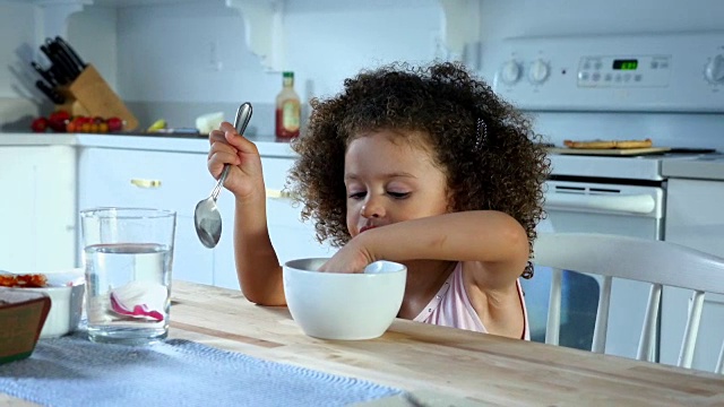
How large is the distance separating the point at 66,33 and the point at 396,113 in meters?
2.57

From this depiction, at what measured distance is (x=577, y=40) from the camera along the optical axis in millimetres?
2879

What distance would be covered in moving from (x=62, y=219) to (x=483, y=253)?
8.23 ft

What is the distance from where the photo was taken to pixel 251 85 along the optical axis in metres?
3.65

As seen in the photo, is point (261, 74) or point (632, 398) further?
point (261, 74)

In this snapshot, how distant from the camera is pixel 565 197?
7.64 feet

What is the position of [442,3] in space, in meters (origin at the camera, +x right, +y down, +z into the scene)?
(0.22, -0.54, 2.97)

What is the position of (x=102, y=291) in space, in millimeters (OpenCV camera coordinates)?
(-238, 80, 1009)

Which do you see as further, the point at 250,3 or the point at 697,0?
the point at 250,3

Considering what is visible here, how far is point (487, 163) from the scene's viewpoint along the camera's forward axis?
153 centimetres

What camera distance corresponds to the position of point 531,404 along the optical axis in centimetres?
82

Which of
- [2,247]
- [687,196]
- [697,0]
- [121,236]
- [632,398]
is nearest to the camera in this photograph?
[632,398]

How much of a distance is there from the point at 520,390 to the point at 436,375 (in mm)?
78

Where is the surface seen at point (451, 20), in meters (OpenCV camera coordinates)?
(0.25, -0.50, 3.01)

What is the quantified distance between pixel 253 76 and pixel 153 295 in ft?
8.81

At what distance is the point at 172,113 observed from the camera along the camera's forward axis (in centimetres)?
388

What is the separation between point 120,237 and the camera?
39.7 inches

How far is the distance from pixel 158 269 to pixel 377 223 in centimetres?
44

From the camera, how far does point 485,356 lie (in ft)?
3.24

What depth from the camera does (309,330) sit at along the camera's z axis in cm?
107

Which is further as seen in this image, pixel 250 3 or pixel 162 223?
pixel 250 3

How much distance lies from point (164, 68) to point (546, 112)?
156 centimetres

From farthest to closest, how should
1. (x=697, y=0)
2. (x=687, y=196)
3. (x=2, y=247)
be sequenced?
1. (x=2, y=247)
2. (x=697, y=0)
3. (x=687, y=196)
